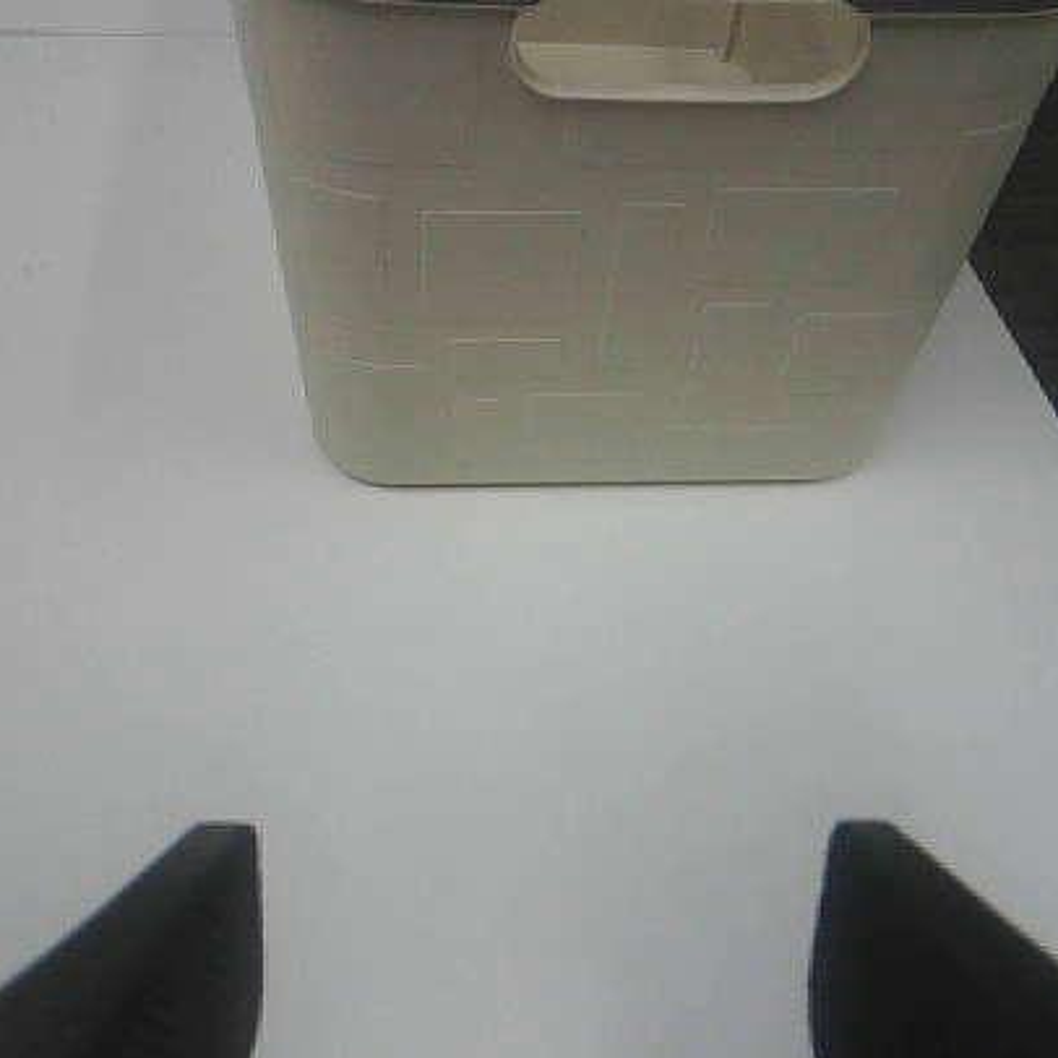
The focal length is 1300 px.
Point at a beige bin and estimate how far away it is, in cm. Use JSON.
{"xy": [657, 248], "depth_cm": 34.7}
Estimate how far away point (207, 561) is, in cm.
40.6
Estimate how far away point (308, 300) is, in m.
0.370
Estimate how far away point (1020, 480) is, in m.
0.453
